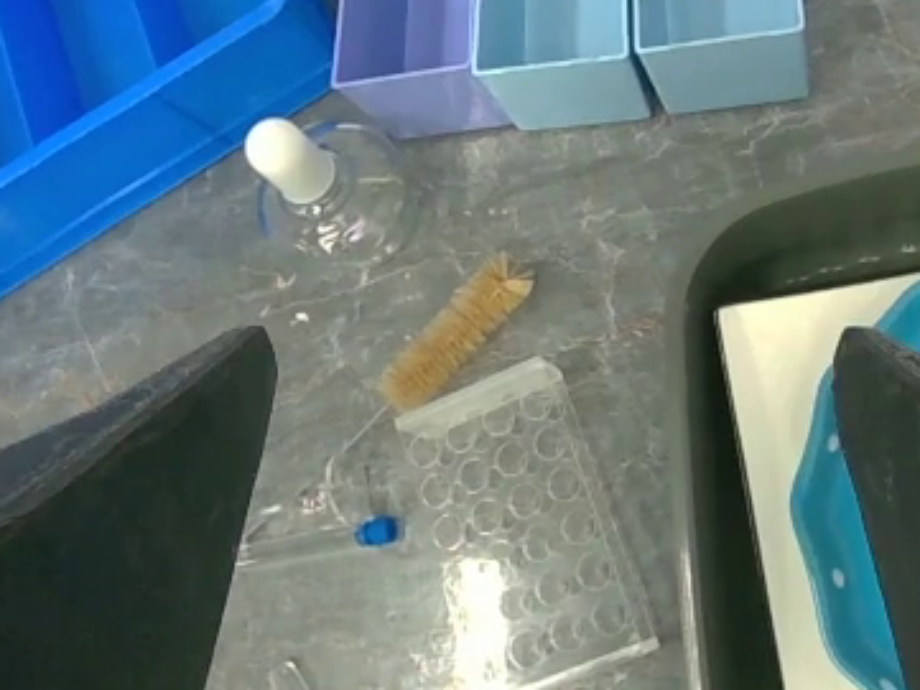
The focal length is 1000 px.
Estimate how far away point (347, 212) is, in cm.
48.2
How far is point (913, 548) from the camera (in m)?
0.12
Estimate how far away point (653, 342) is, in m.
0.47
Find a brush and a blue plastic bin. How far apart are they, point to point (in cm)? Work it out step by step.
Brush: at (498, 291), depth ≈ 47.7 cm
Blue plastic bin: at (90, 31), depth ≈ 64.1 cm
Offset across the image ≈ 31.5 cm
Depth offset = 64.1 − 47.7 = 16.4 cm
Distance = √(offset across the image² + depth offset²) = √(31.5² + 16.4²) = 35.5 cm
